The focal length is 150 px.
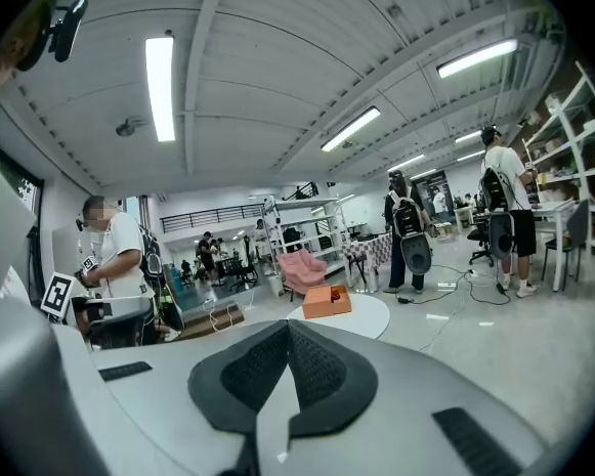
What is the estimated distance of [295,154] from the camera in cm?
303.5

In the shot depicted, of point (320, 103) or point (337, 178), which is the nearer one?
point (320, 103)

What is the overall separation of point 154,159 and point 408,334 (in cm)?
422.6

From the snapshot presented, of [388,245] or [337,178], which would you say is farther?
[337,178]

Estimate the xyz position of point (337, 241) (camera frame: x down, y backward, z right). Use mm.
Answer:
(86, -4443, 1160)

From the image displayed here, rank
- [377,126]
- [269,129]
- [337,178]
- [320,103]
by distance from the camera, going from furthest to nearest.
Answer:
1. [337,178]
2. [377,126]
3. [269,129]
4. [320,103]

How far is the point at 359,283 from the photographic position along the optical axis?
2.798m

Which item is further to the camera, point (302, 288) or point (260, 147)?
point (260, 147)

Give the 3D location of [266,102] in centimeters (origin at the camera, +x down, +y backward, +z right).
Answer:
(-188.3, -174.7, -39.7)

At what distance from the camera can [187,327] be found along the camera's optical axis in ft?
6.466

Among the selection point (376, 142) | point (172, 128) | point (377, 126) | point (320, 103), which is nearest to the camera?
point (172, 128)

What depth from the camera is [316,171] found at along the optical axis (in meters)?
4.656

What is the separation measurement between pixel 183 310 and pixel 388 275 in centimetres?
412.5

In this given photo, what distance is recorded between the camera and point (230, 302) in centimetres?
278.2

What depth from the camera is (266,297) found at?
10.563ft

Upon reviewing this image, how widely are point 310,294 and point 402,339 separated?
1.107 meters

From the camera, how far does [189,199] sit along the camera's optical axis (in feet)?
23.476

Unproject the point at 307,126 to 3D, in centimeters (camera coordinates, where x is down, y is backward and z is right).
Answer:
(-196.5, -241.6, 20.0)

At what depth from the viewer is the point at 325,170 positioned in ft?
15.767

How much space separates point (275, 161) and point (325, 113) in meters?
1.660

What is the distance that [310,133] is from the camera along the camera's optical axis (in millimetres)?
2540

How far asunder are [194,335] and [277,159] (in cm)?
385.8

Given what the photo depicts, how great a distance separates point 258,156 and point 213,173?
1066 mm
